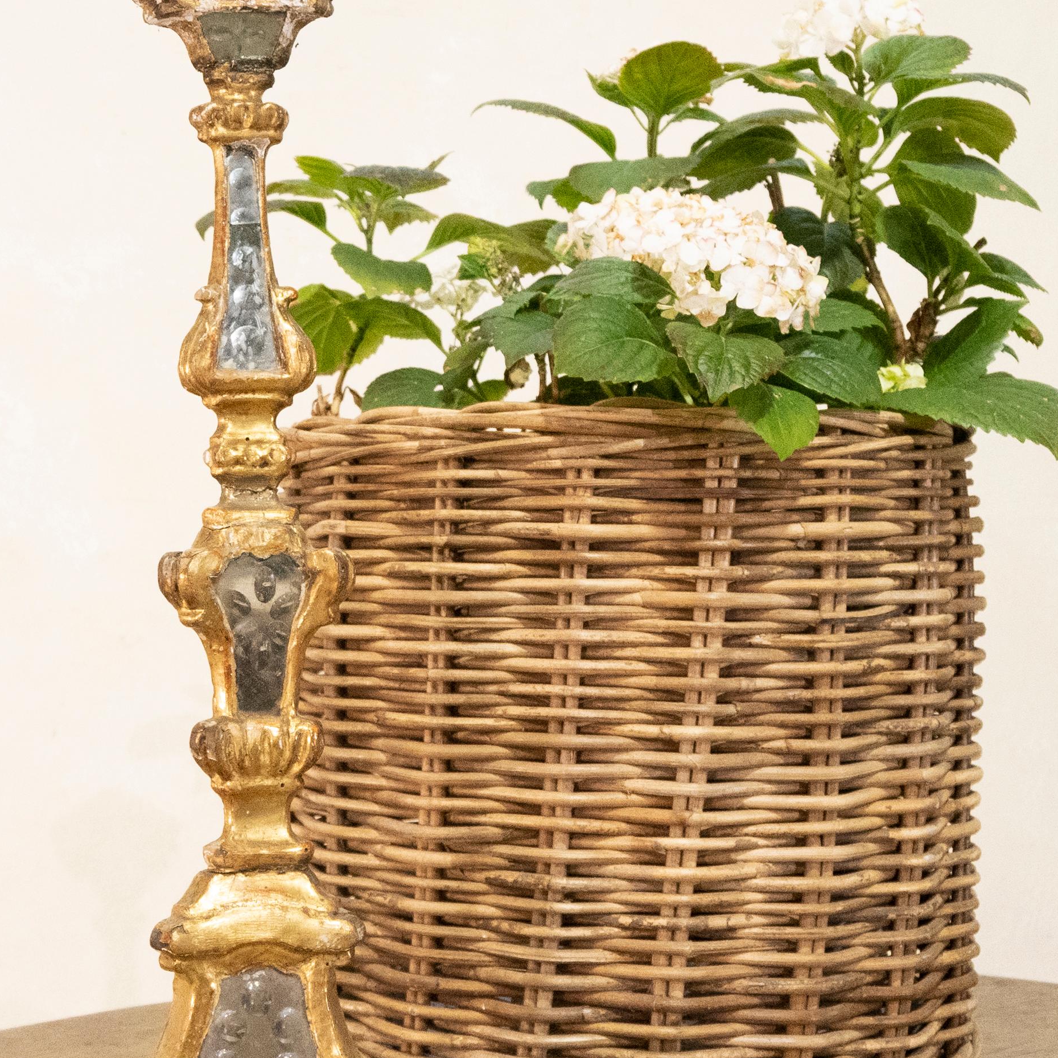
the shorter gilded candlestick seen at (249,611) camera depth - 1.32 meters
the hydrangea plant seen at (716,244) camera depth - 1.41 meters
